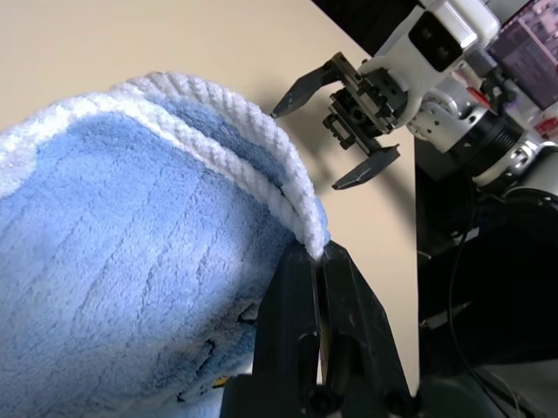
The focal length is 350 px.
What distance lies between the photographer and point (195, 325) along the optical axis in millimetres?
110

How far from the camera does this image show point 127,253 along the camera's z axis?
0.338ft

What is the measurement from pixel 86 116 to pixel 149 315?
62 millimetres

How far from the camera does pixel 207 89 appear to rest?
105 mm

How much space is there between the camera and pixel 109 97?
0.103 metres

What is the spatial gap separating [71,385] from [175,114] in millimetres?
85

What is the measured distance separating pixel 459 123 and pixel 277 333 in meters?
0.329

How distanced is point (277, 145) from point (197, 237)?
0.039 m

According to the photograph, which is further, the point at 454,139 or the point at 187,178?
the point at 454,139

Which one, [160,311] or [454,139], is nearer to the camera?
[160,311]

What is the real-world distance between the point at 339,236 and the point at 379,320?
0.250 metres

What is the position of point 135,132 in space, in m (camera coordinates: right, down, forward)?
(-0.044, -0.024, 0.106)

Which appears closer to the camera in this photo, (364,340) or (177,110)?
(364,340)

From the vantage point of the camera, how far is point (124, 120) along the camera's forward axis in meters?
0.104

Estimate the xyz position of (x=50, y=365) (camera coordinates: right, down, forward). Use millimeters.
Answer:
(-64, 43, 95)

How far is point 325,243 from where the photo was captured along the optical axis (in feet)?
0.347

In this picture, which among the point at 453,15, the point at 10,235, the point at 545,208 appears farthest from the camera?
the point at 545,208

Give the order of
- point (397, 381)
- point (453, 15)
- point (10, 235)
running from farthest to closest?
point (453, 15) → point (10, 235) → point (397, 381)

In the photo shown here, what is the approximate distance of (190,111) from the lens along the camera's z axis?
10.8cm

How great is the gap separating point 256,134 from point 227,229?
0.105 feet

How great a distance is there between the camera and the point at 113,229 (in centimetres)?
10.3

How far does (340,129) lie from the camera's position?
0.313m

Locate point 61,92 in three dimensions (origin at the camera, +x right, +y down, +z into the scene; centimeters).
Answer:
(-13.6, -7.4, 21.4)
